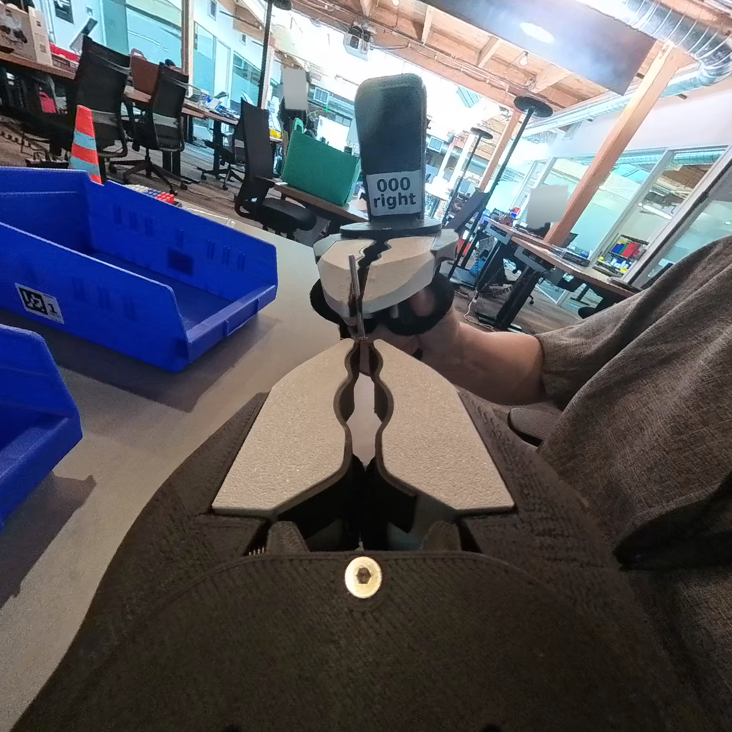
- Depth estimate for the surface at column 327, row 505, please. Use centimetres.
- ~7.0cm
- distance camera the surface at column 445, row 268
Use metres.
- ~4.381m
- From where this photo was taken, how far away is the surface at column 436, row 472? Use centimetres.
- ~7.1cm
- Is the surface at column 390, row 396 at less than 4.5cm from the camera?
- No
